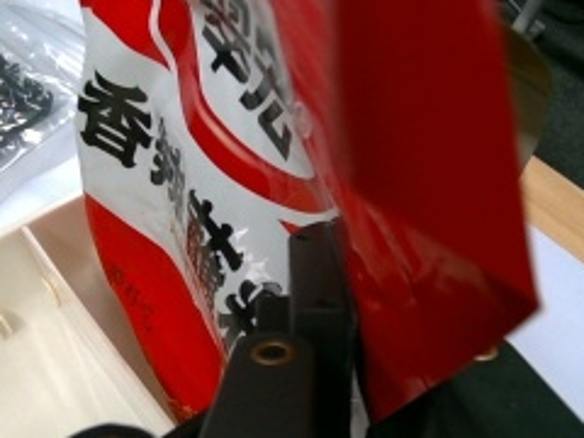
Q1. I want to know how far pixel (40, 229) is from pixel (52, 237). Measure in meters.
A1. 0.007m

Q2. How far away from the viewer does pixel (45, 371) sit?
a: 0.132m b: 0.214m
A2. b

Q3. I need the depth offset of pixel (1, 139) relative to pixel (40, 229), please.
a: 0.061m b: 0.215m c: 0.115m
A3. a

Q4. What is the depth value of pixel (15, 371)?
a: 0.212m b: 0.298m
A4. a

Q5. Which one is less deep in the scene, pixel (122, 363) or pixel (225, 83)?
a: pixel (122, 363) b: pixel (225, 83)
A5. b

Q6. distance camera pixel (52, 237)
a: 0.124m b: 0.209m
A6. b

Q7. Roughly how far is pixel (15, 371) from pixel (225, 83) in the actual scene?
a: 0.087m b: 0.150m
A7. b

